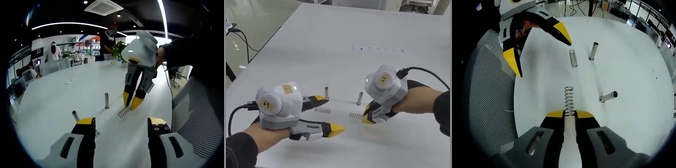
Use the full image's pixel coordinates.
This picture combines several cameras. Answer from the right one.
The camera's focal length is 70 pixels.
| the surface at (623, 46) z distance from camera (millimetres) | 246 |
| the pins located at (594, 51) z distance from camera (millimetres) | 173 |
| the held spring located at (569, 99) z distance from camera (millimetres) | 163 |
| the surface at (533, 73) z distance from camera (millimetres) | 196 |
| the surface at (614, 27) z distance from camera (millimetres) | 312 |
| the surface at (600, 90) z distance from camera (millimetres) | 169 |
